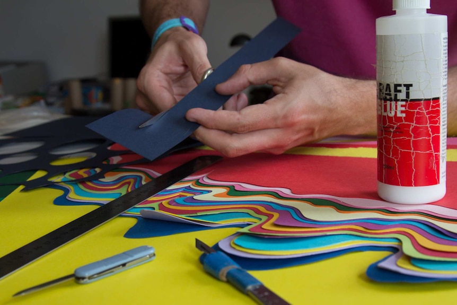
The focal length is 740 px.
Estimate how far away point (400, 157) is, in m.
0.575
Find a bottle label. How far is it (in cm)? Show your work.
Position in the image: (411, 108)
Edge pixels: (411, 185), (412, 35)
Apparent size = √((412 - 411)² + (185 - 35)²) = 150 px
True size ≈ 11.6 cm
Distance = focal length × true size / apparent size = 740 × 11.6 / 150 = 57.2 cm
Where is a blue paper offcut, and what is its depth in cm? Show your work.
Position in the image: (194, 98)
Edge pixels: (123, 145), (296, 27)
Apparent size = √((296 - 123)² + (145 - 27)²) = 209 px
True size ≈ 19.9 cm
Distance = focal length × true size / apparent size = 740 × 19.9 / 209 = 70.5 cm
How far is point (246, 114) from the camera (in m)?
0.682
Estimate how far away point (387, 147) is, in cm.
58.1
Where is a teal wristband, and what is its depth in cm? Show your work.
Position in the image: (174, 24)
Edge pixels: (154, 34), (193, 21)
Apparent size = √((193 - 154)² + (34 - 21)²) = 41 px
True size ≈ 5.0 cm
Distance = focal length × true size / apparent size = 740 × 5.0 / 41 = 90.2 cm
